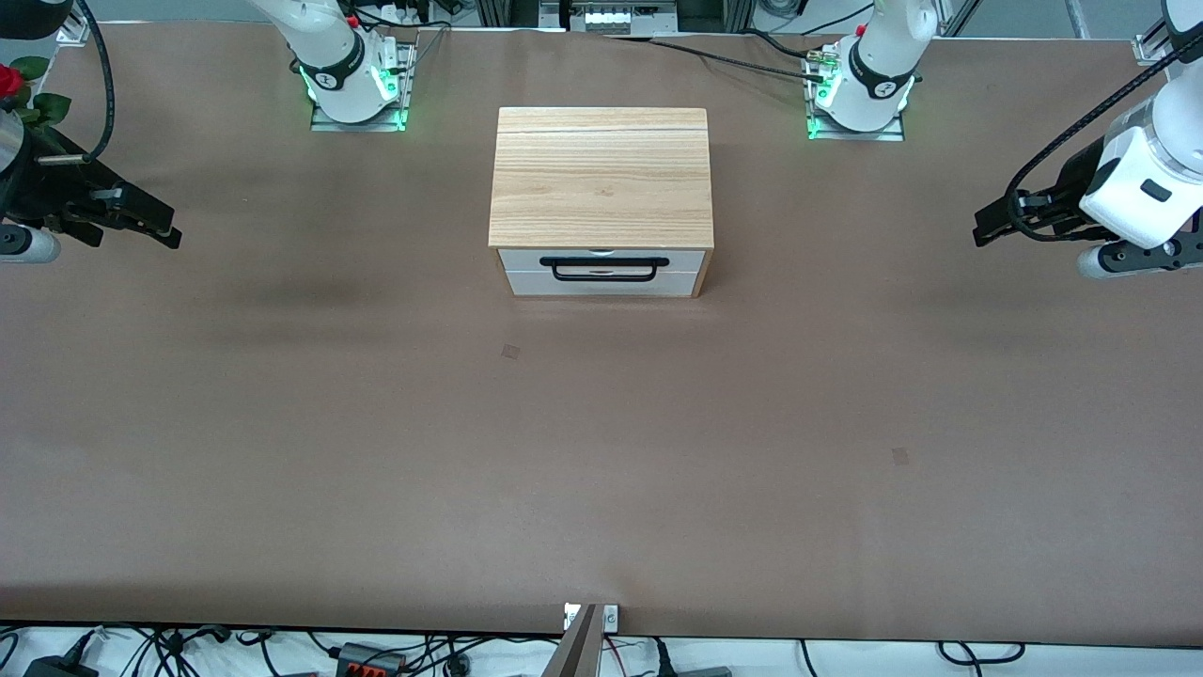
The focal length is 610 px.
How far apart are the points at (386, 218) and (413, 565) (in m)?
0.647
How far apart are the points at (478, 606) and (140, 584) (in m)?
0.544
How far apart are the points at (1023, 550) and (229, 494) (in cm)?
131.5
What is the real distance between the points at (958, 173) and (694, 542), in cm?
89.8
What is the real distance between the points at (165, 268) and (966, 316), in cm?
150.8
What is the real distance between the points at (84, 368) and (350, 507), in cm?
56.6
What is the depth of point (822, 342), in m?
1.114
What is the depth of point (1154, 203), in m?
0.470
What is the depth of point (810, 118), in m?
1.277
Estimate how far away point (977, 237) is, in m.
0.664
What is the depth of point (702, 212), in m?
0.959
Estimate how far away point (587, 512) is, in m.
1.020
